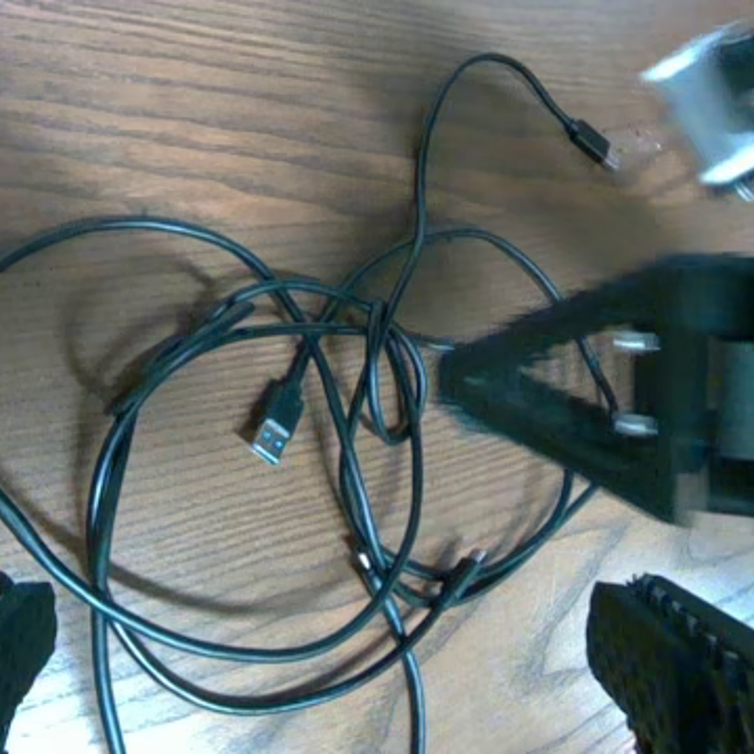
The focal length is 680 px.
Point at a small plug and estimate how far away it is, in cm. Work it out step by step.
Position in the image: (281, 419)
Edge pixels: (266, 460), (292, 382)
Size in pixels = √((292 - 266)² + (460 - 382)²) = 82 px
True size ≈ 3.3 cm
Distance from the camera = focal length · true size / size in pixels = 680 · 3.3 / 82 = 27.4 cm
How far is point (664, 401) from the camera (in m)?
0.159
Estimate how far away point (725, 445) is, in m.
0.150
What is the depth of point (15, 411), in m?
0.222
